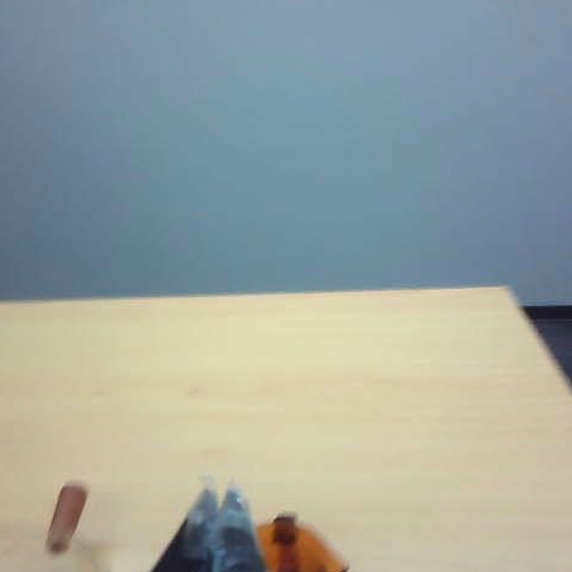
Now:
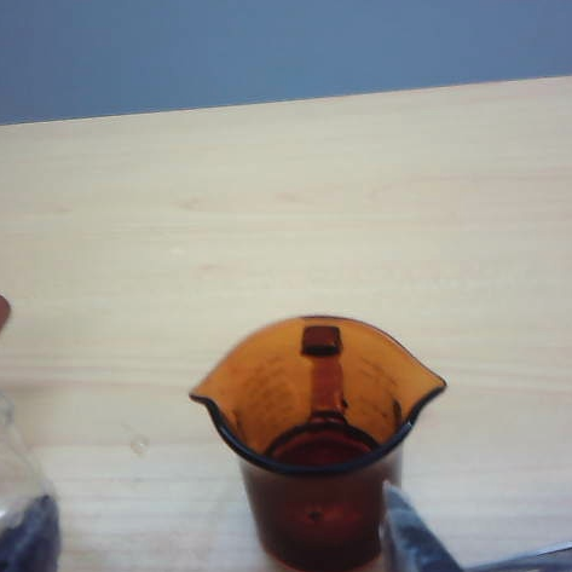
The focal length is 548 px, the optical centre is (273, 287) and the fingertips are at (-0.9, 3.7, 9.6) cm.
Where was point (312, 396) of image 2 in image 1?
out of view
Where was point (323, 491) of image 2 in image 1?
out of view
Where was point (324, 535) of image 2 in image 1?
out of view
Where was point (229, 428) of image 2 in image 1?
out of view
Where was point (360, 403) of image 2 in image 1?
out of view
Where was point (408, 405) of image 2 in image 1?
out of view
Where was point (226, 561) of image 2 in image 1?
out of view
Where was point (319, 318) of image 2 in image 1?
[284, 523]
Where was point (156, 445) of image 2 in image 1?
out of view
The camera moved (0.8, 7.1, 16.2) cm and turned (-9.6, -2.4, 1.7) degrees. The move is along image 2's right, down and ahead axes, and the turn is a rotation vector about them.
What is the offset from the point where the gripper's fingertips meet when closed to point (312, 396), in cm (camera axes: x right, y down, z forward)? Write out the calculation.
Same point in image 1: out of view, so can't triangulate
Estimated depth ≈ 18.9 cm
Right of the camera = (x - centre x) * depth / focal length = (312 - 273) * 18.9 / 548 = 1.3 cm
Down from the camera = (y - centre y) * depth / focal length = (396 - 287) * 18.9 / 548 = 3.8 cm
Offset = (right, down, depth) - fingertips = (1.3, 3.8, 18.9) - (-0.9, 3.7, 9.6) = (2.2, 0.1, 9.3) cm
Between the fingers? no
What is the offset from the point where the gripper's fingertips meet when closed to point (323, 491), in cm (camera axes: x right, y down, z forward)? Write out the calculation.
Same point in image 1: out of view, so can't triangulate
Estimated depth ≈ 14.2 cm
Right of the camera = (x - centre x) * depth / focal length = (323 - 273) * 14.2 / 548 = 1.3 cm
Down from the camera = (y - centre y) * depth / focal length = (491 - 287) * 14.2 / 548 = 5.3 cm
Offset = (right, down, depth) - fingertips = (1.3, 5.3, 14.2) - (-0.9, 3.7, 9.6) = (2.2, 1.6, 4.6) cm
Between the fingers? no
